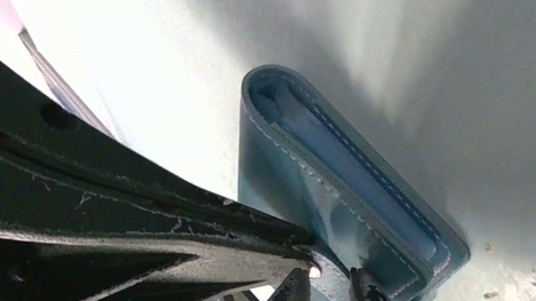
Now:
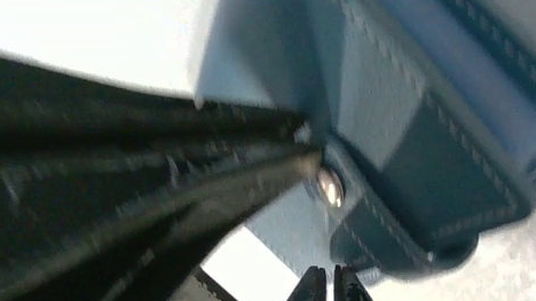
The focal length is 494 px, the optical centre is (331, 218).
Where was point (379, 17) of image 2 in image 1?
[320, 179]
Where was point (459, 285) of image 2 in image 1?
out of view
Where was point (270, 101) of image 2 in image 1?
[279, 211]
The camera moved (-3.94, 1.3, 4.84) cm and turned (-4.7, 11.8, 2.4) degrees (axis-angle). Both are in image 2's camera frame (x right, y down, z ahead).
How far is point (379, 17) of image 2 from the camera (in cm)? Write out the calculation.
Same point in image 1: (320, 179)
Lens distortion: small
Corrected for the turn = (320, 179) rotated by (4.7, -11.8, -2.4) degrees = (213, 139)
Disparity in x = 213 − 379 = -166 px
Pixels from centre = 213 − 331 = -118 px
Depth = (focal length × move right − pixels from centre × move ahead) ÷ disparity = (494 × (-3.94) − (-118) × 4.84) ÷ (-166) = (-1946.36 − (-571.12)) ÷ (-166) = -1375.24 ÷ (-166) = 8.3 cm
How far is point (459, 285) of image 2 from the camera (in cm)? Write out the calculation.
Same point in image 1: out of view, so can't triangulate
Estimated depth ≈ 14.2 cm
